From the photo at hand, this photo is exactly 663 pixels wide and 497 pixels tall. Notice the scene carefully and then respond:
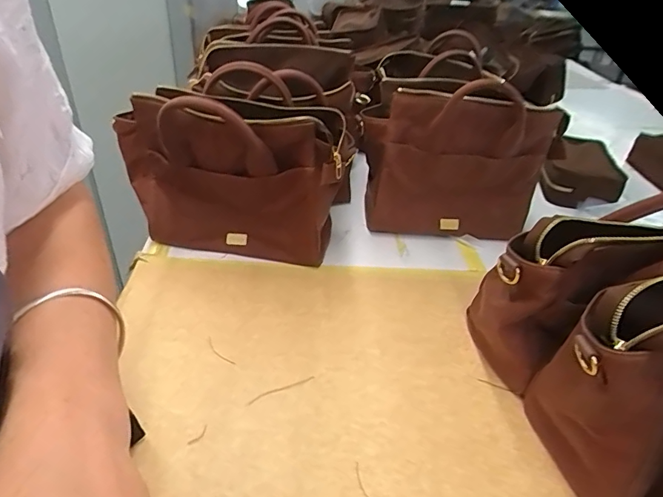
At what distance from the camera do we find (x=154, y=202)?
23.77 inches

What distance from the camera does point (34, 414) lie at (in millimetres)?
182

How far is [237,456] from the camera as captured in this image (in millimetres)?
398

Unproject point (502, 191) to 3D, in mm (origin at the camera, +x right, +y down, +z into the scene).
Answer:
(253, -85, 669)

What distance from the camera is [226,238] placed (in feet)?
2.037

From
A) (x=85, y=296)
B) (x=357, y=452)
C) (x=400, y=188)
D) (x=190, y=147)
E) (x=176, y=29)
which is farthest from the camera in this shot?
(x=176, y=29)

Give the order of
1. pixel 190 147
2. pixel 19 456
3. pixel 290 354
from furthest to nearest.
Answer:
pixel 190 147
pixel 290 354
pixel 19 456

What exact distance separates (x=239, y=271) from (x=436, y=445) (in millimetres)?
318

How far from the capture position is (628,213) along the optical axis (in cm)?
39.0

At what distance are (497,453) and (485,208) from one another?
1.237ft

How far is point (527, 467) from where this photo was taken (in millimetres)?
415

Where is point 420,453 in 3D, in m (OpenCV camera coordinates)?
(0.083, 0.190, 0.419)

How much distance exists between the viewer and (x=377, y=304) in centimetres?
57.2

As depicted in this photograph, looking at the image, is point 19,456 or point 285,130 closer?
point 19,456

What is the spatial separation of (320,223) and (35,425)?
423 millimetres

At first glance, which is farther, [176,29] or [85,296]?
[176,29]

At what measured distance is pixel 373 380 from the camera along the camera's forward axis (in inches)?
18.86

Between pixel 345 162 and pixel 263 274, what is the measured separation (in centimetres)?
18.1

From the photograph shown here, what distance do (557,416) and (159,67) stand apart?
89.1cm

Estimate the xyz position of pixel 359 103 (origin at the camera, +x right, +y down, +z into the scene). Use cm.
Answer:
(4.3, -22.1, 69.0)

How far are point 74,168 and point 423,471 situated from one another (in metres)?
0.371

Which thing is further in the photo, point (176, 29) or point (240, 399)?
point (176, 29)

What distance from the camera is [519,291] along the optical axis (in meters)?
0.423
